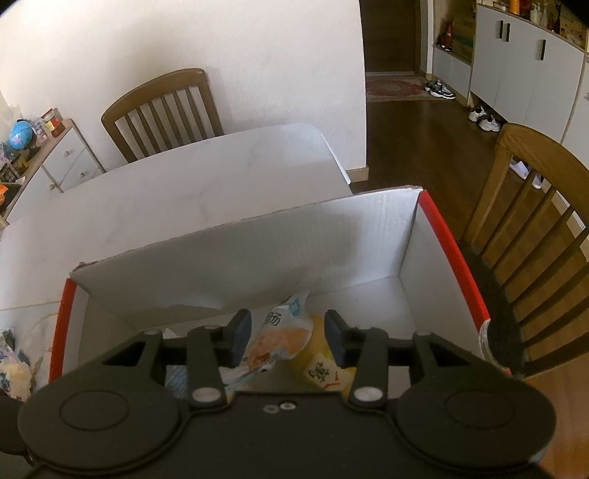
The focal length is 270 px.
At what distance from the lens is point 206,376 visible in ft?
0.209

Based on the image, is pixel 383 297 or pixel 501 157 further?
pixel 501 157

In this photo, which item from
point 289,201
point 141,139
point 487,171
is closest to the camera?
point 289,201

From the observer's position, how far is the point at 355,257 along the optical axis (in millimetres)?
207

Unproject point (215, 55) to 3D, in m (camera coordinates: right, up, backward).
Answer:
(-0.278, 0.734, -0.798)

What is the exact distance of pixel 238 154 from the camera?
1.315 feet

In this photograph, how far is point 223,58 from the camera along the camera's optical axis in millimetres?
813

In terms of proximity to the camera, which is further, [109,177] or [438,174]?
[438,174]

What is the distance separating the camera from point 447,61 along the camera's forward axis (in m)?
1.716

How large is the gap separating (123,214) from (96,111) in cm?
94.7

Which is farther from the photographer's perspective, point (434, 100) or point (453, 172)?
point (434, 100)

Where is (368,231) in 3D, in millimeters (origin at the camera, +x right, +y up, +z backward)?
(55, 15, -186)

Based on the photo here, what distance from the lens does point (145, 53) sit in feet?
2.374

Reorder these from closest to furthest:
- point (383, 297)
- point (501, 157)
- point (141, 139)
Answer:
point (383, 297) < point (501, 157) < point (141, 139)

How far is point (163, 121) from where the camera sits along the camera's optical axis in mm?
957

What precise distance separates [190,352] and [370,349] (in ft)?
0.187

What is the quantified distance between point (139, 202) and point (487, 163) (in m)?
1.882

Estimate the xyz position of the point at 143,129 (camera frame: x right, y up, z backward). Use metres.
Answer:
(-0.612, 0.513, -0.937)

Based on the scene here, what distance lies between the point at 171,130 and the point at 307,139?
871mm

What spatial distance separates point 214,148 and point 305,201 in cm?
21.0

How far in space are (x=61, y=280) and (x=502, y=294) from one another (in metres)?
0.879

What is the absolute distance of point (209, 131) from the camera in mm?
1029

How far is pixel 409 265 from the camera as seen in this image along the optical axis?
20.7 centimetres
